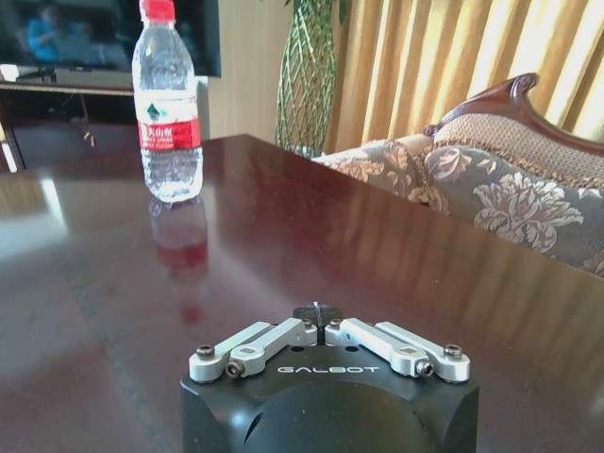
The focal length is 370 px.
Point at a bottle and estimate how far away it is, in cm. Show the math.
Pixel: (164, 84)
Edges: (135, 103), (195, 97)
Size in the image = sqrt((195 - 135)^2 + (103 - 97)^2) = 60 px
Actual size: about 6.2 cm
Depth = focal length * actual size / size in the image = 370 * 6.2 / 60 = 38.2 cm
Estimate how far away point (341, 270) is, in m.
0.341
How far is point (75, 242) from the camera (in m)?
0.360
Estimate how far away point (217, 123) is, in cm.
260.6
